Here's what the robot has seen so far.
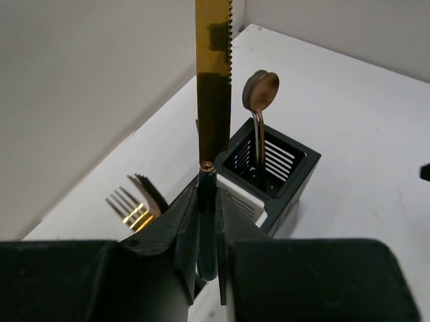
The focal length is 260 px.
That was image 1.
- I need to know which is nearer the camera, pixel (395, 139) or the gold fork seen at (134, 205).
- the gold fork seen at (134, 205)
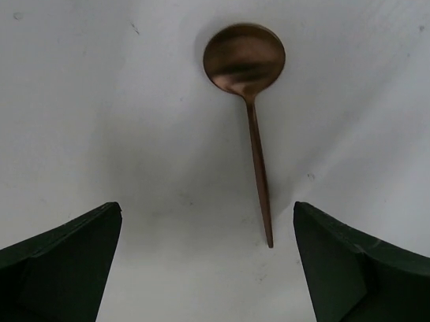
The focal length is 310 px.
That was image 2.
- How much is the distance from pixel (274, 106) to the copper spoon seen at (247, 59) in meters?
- about 0.025 metres
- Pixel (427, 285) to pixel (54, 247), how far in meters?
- about 0.092 metres
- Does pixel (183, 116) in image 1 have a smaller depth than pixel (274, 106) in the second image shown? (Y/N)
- N
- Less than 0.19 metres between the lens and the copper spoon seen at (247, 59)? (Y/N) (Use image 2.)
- Y
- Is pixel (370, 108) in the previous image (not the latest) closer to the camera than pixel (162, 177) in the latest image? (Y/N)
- N
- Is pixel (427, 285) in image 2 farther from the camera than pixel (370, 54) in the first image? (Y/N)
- N
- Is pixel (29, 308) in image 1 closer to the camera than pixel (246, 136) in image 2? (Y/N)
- Y
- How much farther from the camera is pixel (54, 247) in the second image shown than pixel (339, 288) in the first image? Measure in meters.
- 0.060 metres
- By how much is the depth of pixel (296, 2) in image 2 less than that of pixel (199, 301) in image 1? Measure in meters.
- 0.139 metres
